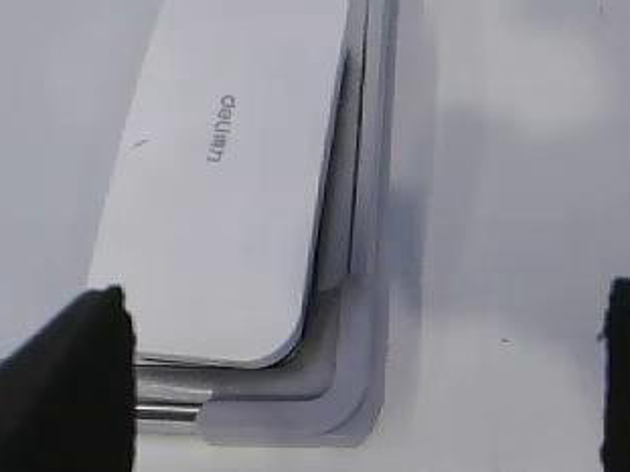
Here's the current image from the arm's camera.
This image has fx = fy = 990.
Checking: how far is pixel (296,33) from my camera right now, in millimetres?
308 mm
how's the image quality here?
Soft and a bit blurry
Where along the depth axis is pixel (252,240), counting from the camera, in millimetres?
281 mm
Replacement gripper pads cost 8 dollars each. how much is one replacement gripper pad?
8 dollars
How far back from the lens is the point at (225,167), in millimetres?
288 mm
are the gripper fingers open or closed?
They're open, spread wide apart.
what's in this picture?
A close-up of a smooth, branded object with a rounded corner and a greyish-lilac plastic edge on a pale surface, with dark gripper fingers at the sides.
